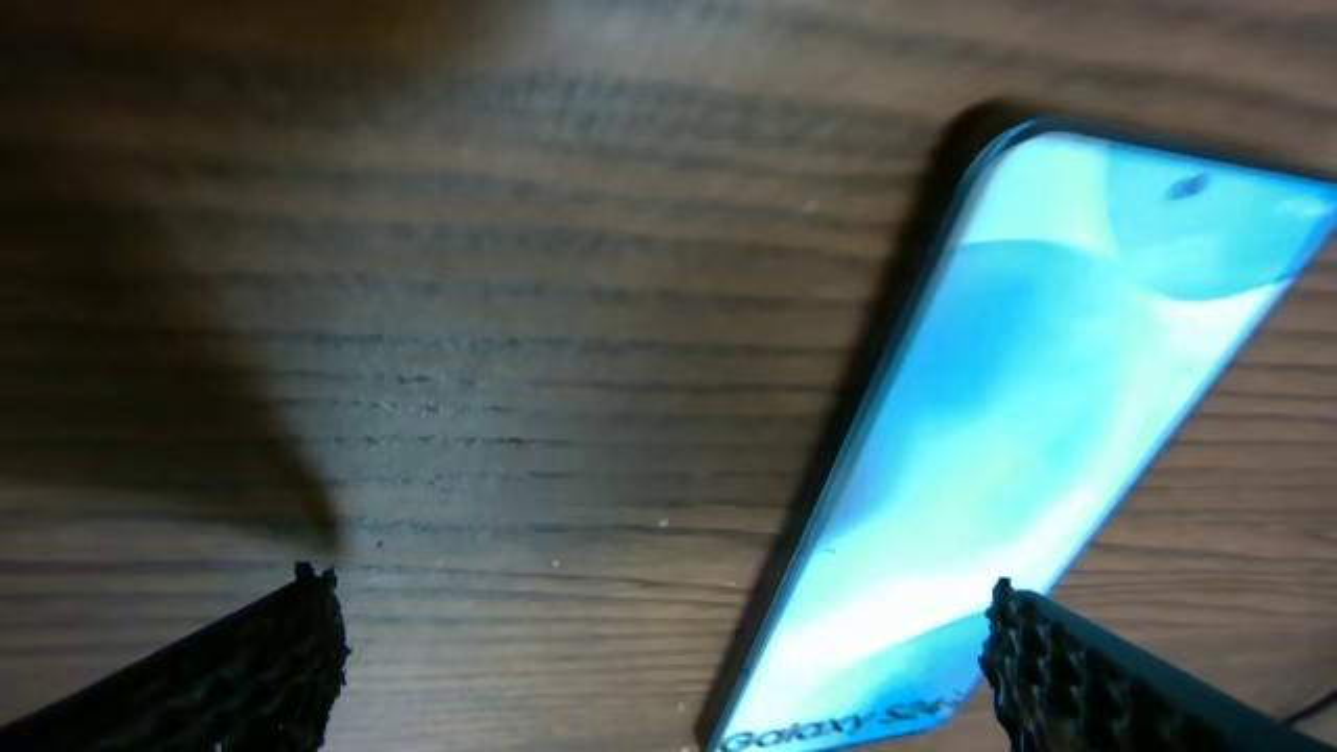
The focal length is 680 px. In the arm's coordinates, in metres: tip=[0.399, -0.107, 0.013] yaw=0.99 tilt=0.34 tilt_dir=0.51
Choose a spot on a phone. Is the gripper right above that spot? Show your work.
Phone: pixel (1120, 247)
Spot straight below the gripper: (626, 510)
Error right in the image ≈ 0.074 m
Error up in the image ≈ 0.042 m
Image right, in the arm's axes = (cos(yaw), sin(yaw)) = (cos(0.99), sin(0.99)) = (0.549, 0.836)
Image up, in the arm's axes = (-sin(yaw), cos(yaw)) = (-0.836, 0.549)
Move = error right · image right + error up · image up = 0.074 · (0.549, 0.836) + 0.042 · (-0.836, 0.549) = (0.006, 0.085) m
Target = tip + move = (0.399, -0.107) + (0.006, 0.085) = (0.405, -0.022) m
Length of the move = √(0.006² + 0.085²) = 0.085 m
Lined up (within 0.02 m)? 0.085 ≥ 0.02, so no
